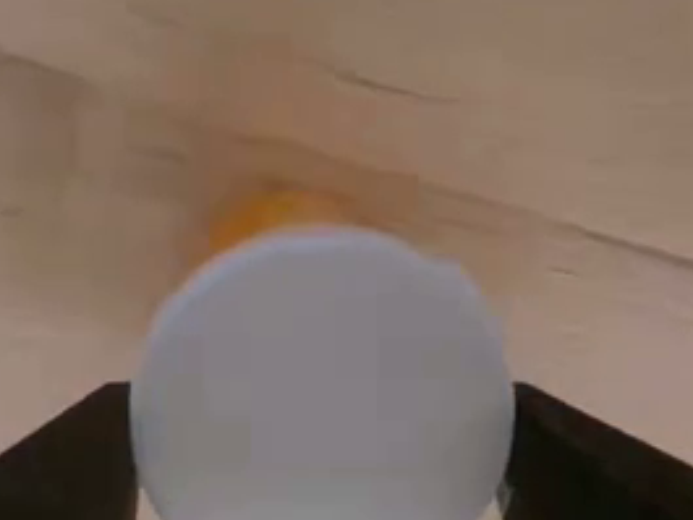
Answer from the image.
> Point to the white cap, then give the depth in inches.
(322, 411), 3.8 inches
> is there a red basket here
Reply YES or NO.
NO
